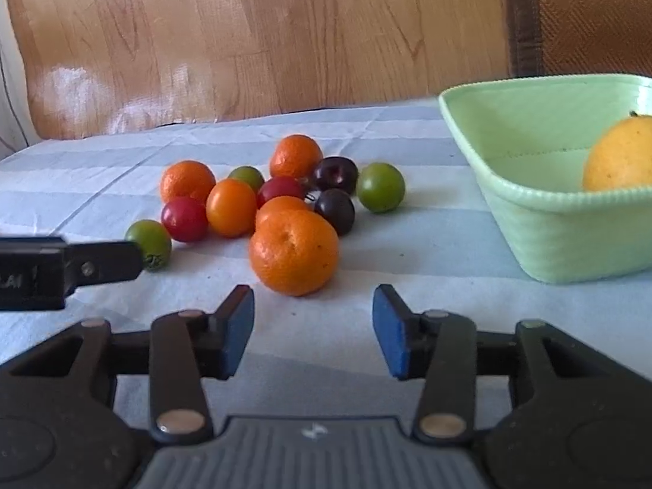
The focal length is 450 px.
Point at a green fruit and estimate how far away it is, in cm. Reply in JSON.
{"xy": [382, 188], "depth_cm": 24.7}
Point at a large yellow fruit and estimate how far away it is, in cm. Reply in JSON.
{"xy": [640, 153], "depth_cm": 14.7}
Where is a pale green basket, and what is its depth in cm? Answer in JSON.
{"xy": [528, 134], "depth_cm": 28.0}
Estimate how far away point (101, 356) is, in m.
0.07
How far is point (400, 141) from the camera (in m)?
0.36
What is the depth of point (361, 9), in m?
0.45
